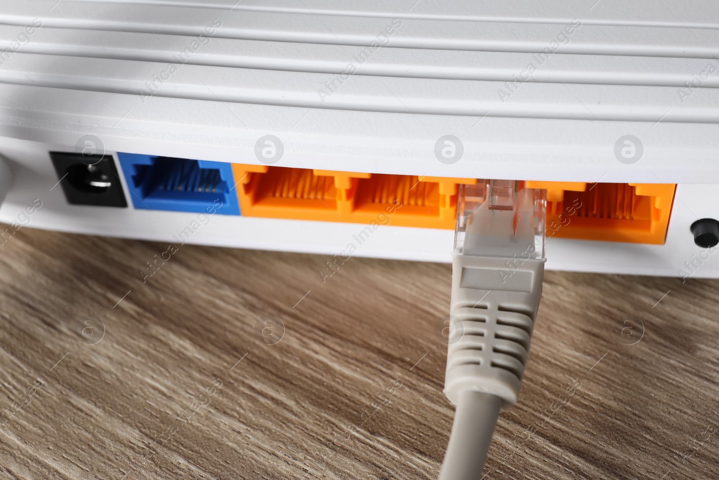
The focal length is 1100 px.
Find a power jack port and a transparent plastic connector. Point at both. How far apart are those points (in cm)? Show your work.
Power jack port: pixel (89, 179), depth ≈ 15.0 cm
Transparent plastic connector: pixel (500, 220), depth ≈ 14.1 cm
Offset in the image plane ≈ 5.5 cm
Depth offset = 15.0 - 14.1 = 0.9 cm
Distance = √(offset in the image plane² + depth offset²) = √(5.5² + 0.9²) = 5.6 cm
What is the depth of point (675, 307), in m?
0.15
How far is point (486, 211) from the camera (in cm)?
14.2
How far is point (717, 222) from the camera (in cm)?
14.0
